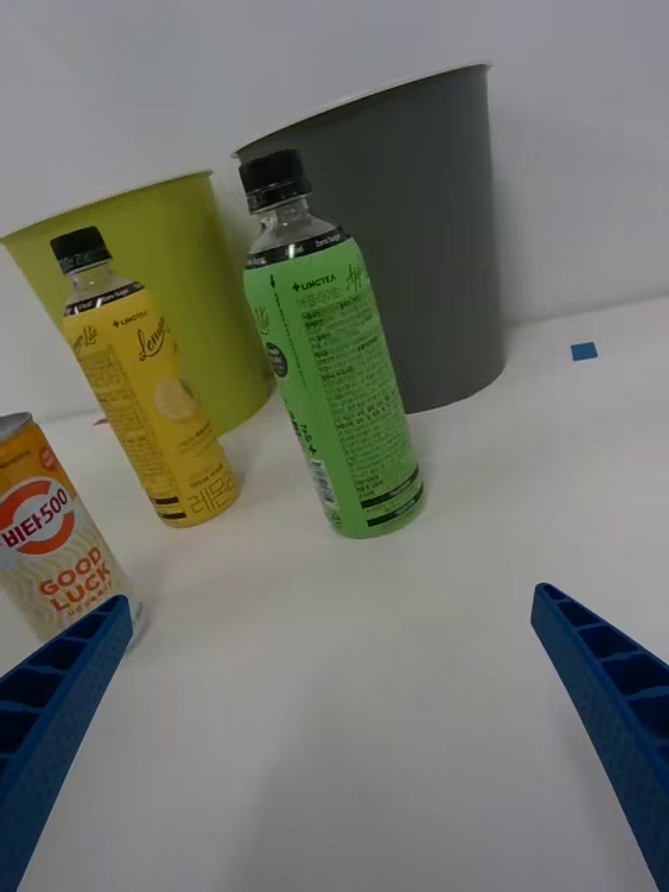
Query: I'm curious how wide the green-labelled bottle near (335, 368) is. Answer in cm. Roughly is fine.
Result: 6 centimeters.
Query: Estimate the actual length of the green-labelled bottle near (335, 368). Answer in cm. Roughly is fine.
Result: 19 centimeters.
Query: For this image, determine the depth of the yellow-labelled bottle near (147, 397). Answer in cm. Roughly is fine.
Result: 35 centimeters.
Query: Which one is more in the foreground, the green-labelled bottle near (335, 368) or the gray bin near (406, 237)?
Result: The green-labelled bottle.
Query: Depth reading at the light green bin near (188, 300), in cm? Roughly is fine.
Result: 48 centimeters.
